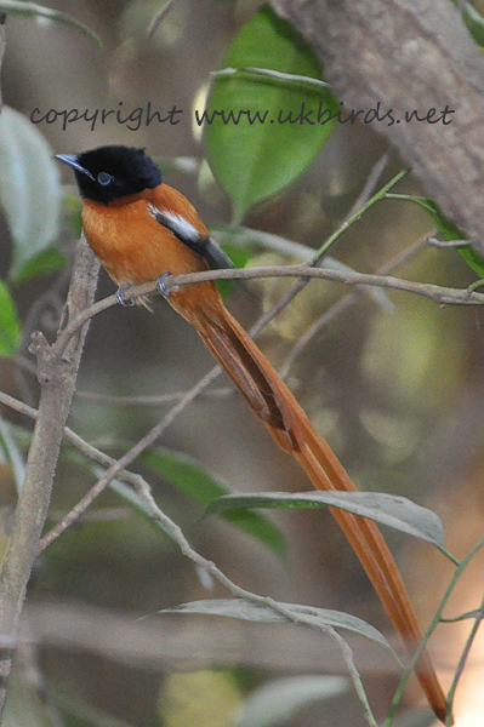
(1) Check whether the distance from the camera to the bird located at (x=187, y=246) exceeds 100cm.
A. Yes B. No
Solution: B.
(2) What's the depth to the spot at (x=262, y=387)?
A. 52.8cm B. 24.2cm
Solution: A.
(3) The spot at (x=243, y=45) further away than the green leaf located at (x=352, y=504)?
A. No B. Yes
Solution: B.
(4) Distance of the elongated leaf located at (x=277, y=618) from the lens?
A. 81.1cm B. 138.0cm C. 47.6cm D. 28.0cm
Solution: C.
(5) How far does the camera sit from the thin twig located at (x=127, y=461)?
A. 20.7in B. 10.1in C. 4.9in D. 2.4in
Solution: A.
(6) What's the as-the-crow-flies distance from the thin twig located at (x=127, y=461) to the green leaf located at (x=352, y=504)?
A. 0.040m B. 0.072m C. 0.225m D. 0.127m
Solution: D.
